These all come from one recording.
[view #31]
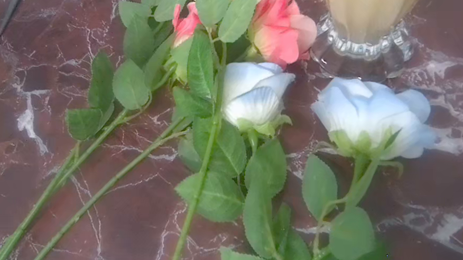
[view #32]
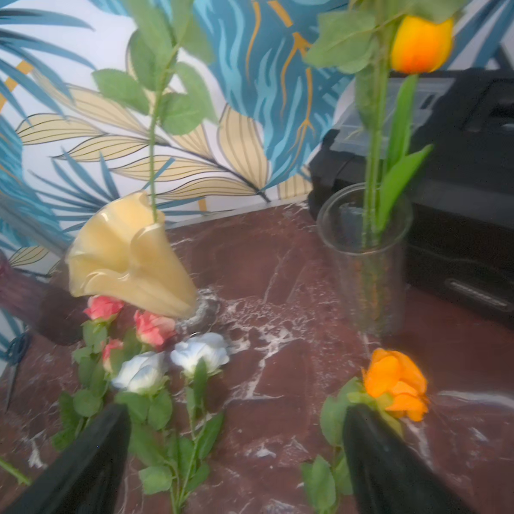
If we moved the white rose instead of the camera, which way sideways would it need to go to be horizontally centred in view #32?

Right

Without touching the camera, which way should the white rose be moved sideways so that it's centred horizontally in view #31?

Left

